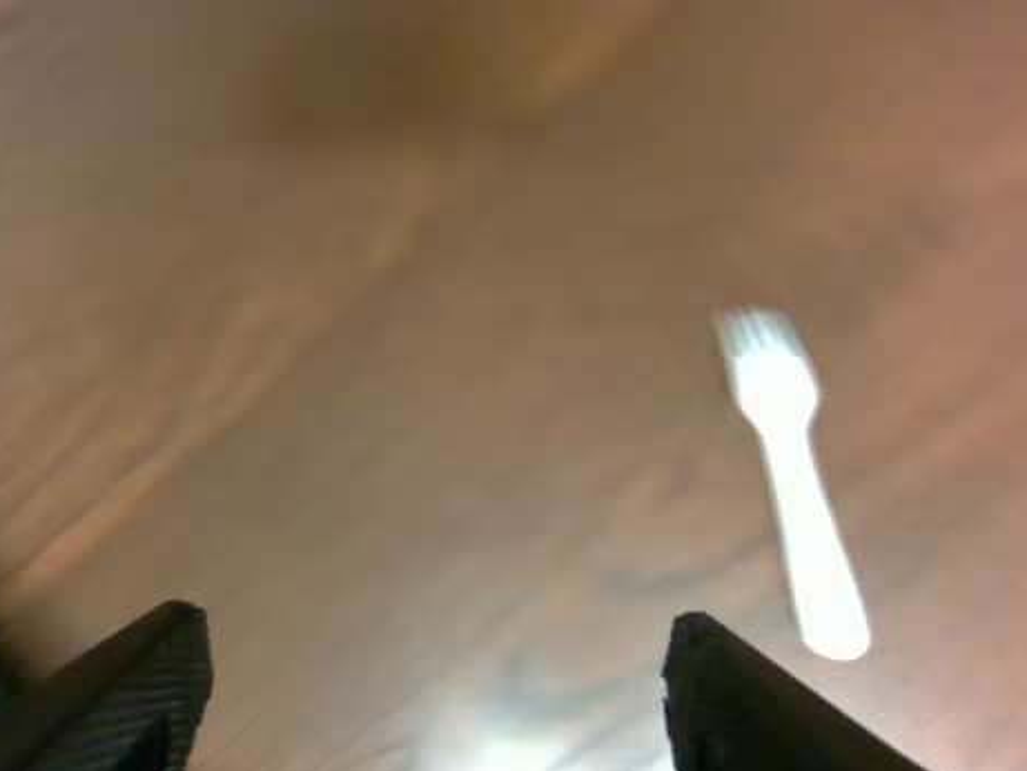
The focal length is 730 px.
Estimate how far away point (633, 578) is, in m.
0.338
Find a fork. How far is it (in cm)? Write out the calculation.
Location: (767, 364)
Opposite edges: (755, 308), (843, 661)
Size in pixels = √((843 − 755)² + (661 − 308)²) = 364 px
Actual size ≈ 16.4 cm
Depth = focal length × actual size ÷ size in pixels = 730 × 16.4 ÷ 364 = 32.9 cm
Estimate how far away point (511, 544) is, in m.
0.346
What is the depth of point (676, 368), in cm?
33.7
